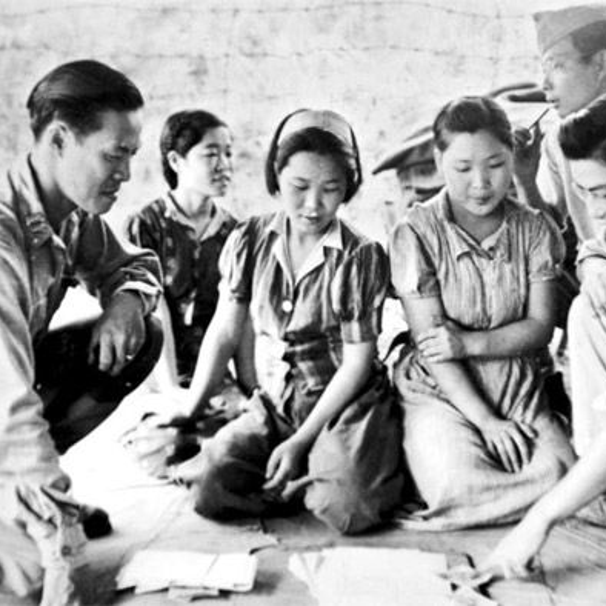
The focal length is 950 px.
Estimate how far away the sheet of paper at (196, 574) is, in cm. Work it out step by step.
Edges: (119, 571), (257, 571)
True size ~ 31.1 cm
Apparent size = 257 - 119 = 138 px
Distance = focal length * true size / apparent size = 950 * 31.1 / 138 = 214.1 cm
